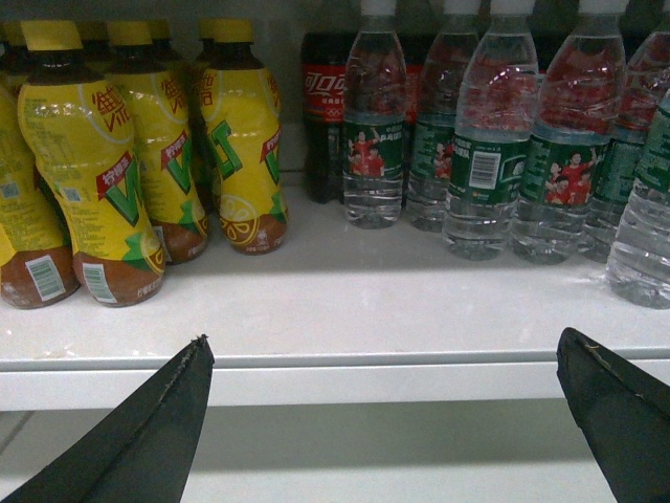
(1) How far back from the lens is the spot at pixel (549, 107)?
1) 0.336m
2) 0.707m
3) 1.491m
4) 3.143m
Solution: 1)
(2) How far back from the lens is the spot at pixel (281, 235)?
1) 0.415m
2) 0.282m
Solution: 1)
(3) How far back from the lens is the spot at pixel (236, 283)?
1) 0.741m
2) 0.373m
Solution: 2)
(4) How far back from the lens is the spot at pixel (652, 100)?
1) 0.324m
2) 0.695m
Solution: 1)
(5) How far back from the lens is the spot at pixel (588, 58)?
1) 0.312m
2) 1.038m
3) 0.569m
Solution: 1)
